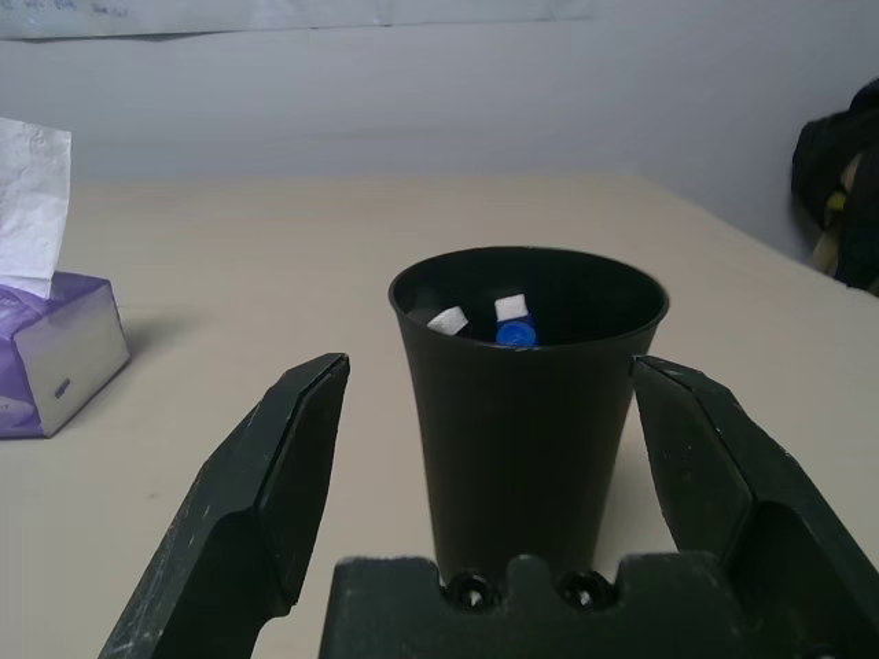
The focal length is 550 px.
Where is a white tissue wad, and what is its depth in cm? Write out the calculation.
Position in the image: (35, 151)
Opposite edges: (35, 125), (35, 294)
Size in pixels = 294 − 125 = 169 px
True size ≈ 9.8 cm
Depth = focal length × true size / size in pixels = 550 × 9.8 / 169 = 31.9 cm
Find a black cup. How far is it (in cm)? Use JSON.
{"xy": [519, 422], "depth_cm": 14.5}
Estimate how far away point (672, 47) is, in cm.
124.7
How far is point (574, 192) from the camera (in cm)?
87.0
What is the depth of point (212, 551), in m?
0.073
